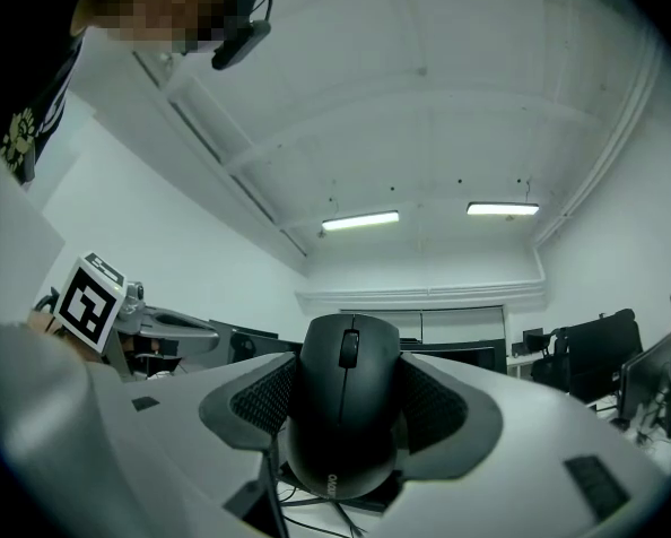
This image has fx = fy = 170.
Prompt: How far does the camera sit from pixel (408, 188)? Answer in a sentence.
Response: That's 2.50 metres.

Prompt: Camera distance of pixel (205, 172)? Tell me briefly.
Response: Roughly 2.00 metres from the viewpoint.

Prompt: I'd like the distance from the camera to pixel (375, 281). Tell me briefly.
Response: Approximately 3.61 metres.

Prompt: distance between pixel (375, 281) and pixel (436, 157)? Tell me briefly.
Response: Around 2.58 metres.

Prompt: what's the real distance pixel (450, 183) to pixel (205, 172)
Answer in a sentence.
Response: It comes to 3.76 metres.

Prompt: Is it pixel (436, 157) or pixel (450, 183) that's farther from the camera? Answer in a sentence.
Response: That would be pixel (450, 183).

